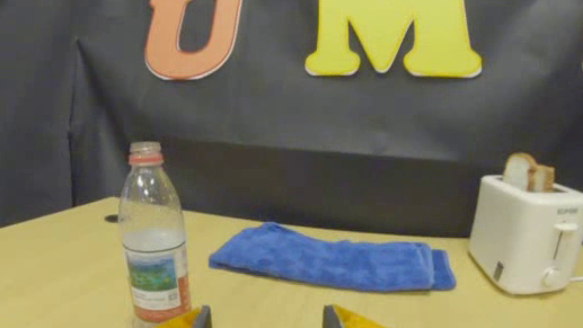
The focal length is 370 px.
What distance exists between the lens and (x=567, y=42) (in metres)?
0.552

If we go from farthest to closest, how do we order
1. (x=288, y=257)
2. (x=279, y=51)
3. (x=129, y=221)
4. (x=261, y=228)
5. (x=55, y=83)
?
(x=55, y=83) → (x=279, y=51) → (x=261, y=228) → (x=288, y=257) → (x=129, y=221)

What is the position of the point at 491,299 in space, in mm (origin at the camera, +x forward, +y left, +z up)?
(436, -284, -210)

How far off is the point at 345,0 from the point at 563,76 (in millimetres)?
495

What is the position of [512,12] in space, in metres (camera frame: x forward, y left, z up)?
(0.599, -0.451, 0.347)

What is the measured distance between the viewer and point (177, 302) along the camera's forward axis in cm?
31.5

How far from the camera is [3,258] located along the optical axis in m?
0.479

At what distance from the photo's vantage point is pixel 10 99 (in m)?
0.830

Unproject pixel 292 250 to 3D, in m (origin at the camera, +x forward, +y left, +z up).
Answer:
(0.594, -0.004, -0.160)

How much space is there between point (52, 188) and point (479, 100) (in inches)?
48.22

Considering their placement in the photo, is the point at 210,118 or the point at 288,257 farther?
the point at 210,118

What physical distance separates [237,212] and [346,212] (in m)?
0.281

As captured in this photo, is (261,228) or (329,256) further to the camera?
(261,228)

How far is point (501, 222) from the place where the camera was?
525 millimetres

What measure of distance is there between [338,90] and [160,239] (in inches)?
22.78

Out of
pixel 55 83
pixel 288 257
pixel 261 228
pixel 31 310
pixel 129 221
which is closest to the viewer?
pixel 129 221

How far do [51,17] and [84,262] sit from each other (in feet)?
2.711

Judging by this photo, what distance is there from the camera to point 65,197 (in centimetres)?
108.8

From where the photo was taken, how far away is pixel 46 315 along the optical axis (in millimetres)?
340

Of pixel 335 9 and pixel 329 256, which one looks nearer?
pixel 329 256

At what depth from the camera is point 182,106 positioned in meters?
0.927

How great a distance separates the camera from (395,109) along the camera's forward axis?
2.404 ft

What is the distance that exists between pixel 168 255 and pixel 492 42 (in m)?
0.707
